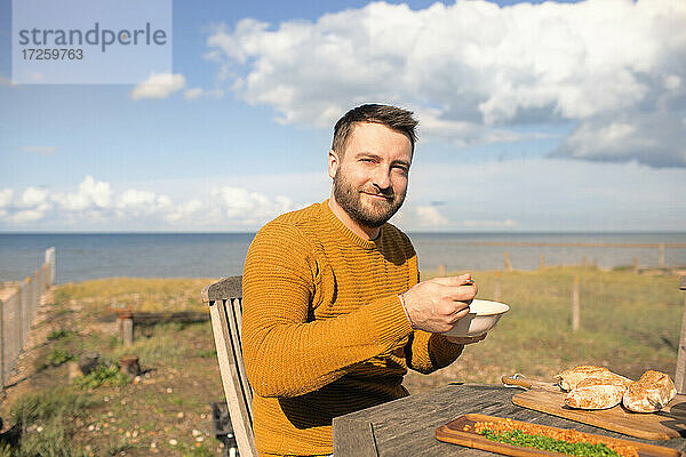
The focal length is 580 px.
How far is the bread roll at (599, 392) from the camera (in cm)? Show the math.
Endpoints: (567, 394), (624, 394)
Real span ≈ 17.0 cm
Span in the image = 624 − 567 = 57 px
Distance from the camera = focal length × real span ÷ span in the image = 580 × 17.0 ÷ 57 = 173.0 cm
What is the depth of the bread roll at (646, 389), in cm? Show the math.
Endpoints: (624, 393), (676, 393)
Real span ≈ 15.5 cm
Span in the image = 676 − 624 = 52 px
Distance from the camera = focal length × real span ÷ span in the image = 580 × 15.5 ÷ 52 = 172.9 cm
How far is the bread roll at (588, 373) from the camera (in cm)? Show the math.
Endpoints: (558, 386), (629, 379)
Real span ≈ 23.3 cm
Span in the image = √((629 − 558)² + (386 − 379)²) = 71 px
Distance from the camera = focal length × real span ÷ span in the image = 580 × 23.3 ÷ 71 = 190.3 cm
